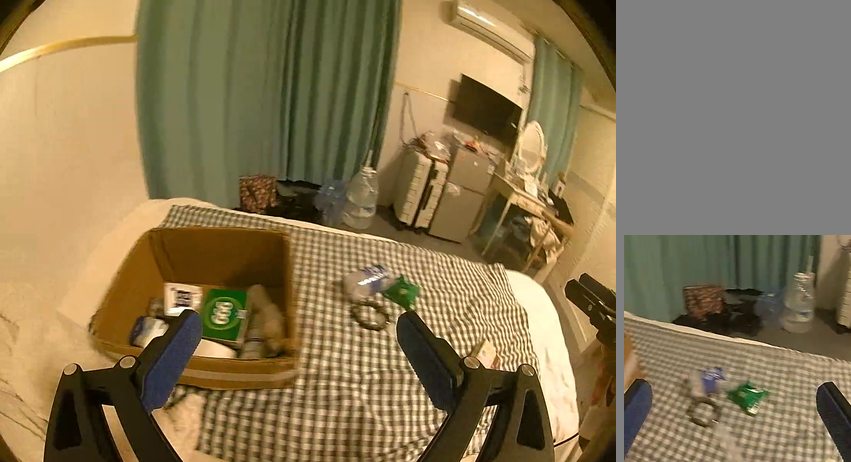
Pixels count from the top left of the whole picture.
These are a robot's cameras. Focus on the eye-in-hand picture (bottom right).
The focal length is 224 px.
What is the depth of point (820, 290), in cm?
199.9
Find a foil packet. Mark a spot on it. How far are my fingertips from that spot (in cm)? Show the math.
Where the fingertips would meet: pixel (736, 381), depth ~ 12.9 cm
Foil packet: pixel (748, 396), depth ~ 44.9 cm
Ahead = object depth - fingertip depth = 44.9 - 12.9 = 32.0 cm
Right of the fingertips ~ 2.7 cm
Down from the fingertips ~ 12.3 cm
Straight-line distance = sqrt(ahead**2 + right**2 + down**2) = sqrt(32.0**2 + 2.7**2 + 12.3**2) = 34.4 cm
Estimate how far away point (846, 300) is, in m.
1.551
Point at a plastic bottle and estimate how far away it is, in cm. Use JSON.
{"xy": [708, 378], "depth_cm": 46.4}
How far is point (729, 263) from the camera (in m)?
2.193
